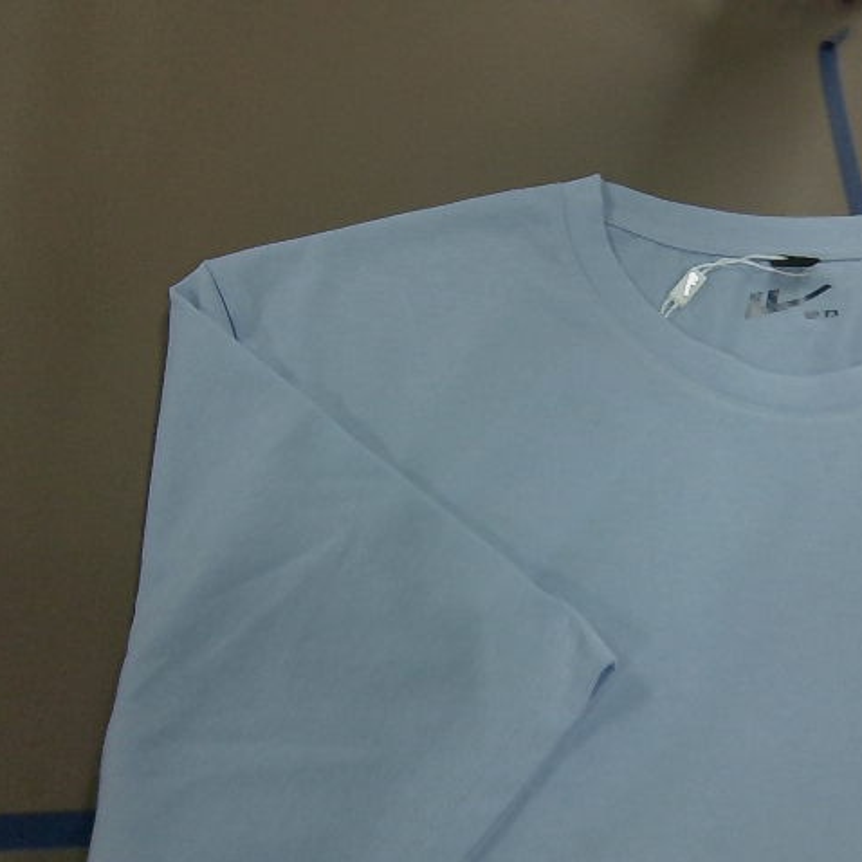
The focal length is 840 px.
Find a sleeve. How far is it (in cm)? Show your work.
Pixel: (348, 680)
Edge pixels: (141, 563), (594, 630)
Span in pixels = sqrt((594 - 141)^2 + (630 - 563)^2) = 458 px
Physical span: about 15.1 cm
Depth = focal length * physical span / span in pixels = 840 * 15.1 / 458 = 27.7 cm
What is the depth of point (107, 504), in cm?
28.5
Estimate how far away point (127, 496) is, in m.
0.287
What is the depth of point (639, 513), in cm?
30.4
